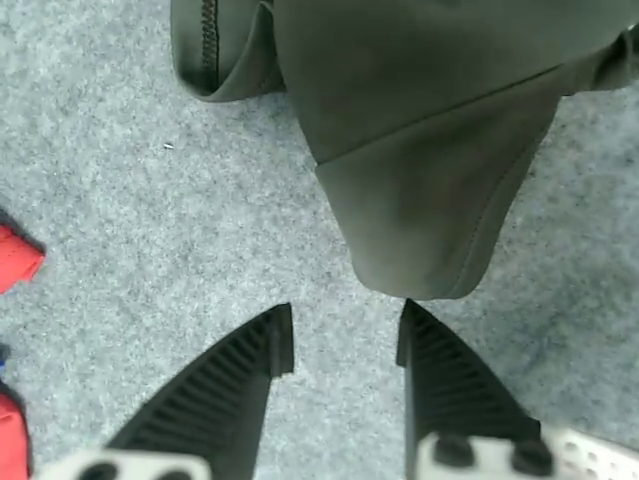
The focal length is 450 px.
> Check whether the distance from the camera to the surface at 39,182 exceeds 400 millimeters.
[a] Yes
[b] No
b
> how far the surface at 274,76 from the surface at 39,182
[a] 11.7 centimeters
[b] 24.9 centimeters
a
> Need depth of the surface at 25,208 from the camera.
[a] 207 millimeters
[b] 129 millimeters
a
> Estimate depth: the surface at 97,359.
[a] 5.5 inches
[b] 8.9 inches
b
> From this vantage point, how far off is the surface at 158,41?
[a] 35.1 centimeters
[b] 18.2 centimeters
b
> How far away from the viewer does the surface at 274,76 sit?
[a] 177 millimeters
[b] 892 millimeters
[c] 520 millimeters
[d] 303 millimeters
a
